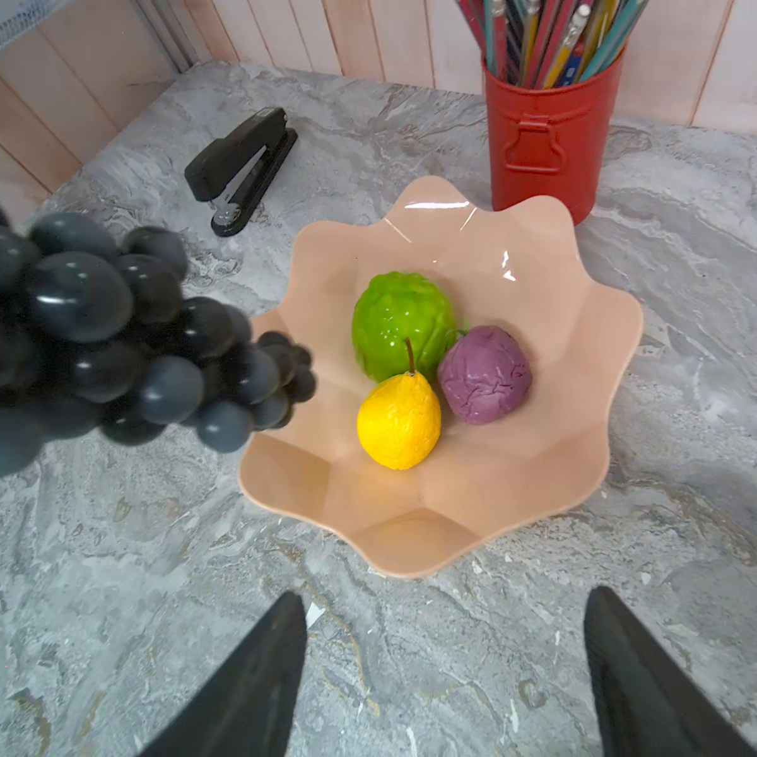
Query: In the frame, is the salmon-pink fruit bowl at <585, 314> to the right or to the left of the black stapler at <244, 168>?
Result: Right
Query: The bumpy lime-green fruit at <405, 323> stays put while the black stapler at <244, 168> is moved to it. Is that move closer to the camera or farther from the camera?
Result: Closer
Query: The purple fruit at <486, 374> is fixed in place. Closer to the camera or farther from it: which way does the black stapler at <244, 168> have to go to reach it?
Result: Closer
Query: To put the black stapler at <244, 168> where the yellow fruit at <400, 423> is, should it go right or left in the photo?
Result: Right
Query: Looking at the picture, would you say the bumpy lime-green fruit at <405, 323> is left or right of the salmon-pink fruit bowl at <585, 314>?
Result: Left
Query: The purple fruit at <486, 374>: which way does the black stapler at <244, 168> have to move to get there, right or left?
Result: Right
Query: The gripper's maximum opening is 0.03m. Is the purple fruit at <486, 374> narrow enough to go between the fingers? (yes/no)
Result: No
